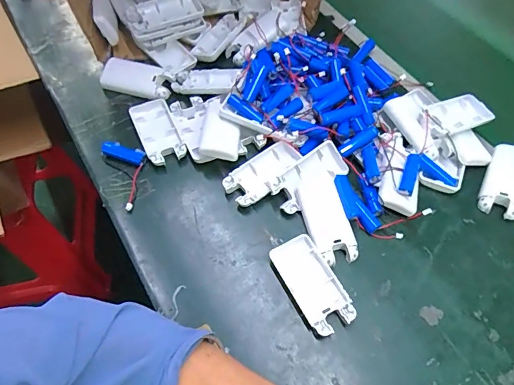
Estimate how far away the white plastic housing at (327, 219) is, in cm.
42.4
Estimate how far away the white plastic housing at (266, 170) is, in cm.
45.3
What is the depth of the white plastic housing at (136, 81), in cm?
52.0
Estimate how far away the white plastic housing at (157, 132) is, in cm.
47.4
